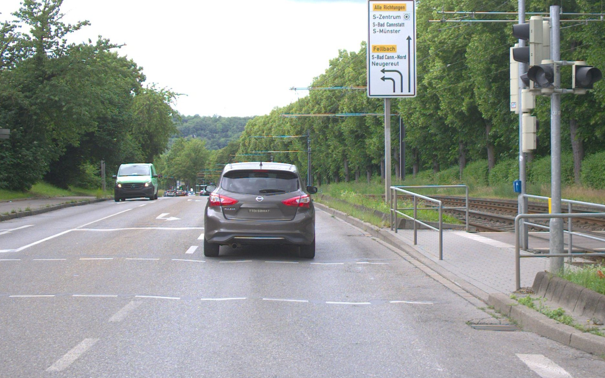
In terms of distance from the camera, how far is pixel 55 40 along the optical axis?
5122 centimetres

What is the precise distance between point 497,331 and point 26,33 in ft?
142

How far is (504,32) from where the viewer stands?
54.0 m

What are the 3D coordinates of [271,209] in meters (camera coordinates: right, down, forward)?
(-0.47, 0.31, 16.67)

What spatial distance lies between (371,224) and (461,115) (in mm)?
41495

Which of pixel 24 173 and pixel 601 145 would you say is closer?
pixel 601 145

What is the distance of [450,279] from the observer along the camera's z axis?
1524 cm

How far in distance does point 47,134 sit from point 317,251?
3642cm

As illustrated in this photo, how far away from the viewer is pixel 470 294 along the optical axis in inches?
533

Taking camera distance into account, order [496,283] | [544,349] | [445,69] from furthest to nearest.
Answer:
[445,69] → [496,283] → [544,349]

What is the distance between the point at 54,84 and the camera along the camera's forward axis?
5030 cm

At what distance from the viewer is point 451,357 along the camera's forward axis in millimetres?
9047

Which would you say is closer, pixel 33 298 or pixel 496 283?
pixel 33 298

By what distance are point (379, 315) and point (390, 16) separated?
57.8 feet

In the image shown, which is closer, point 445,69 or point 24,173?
point 24,173

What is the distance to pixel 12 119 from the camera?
5001 centimetres

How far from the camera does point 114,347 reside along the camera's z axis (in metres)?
9.16

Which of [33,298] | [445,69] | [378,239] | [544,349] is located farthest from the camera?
[445,69]

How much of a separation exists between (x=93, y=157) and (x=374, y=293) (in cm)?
5808

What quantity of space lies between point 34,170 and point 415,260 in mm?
35861

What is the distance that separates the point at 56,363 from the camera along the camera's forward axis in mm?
8384

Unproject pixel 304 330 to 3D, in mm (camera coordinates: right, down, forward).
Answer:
(18, 1326, 10471)

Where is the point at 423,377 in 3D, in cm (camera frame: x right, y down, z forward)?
(90, 139, 823)
